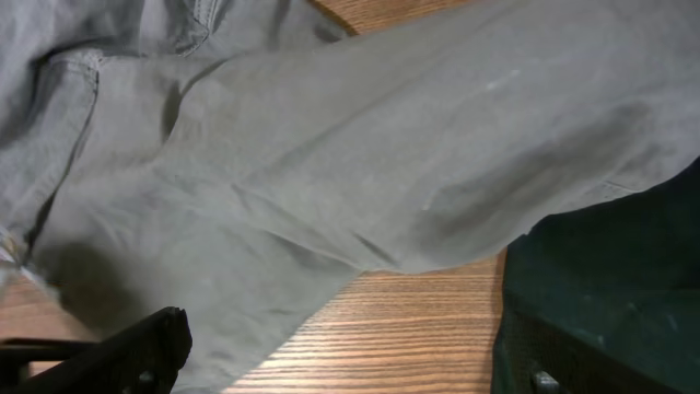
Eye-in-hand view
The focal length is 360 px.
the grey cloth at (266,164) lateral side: left
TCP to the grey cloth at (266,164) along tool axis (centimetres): 15.5
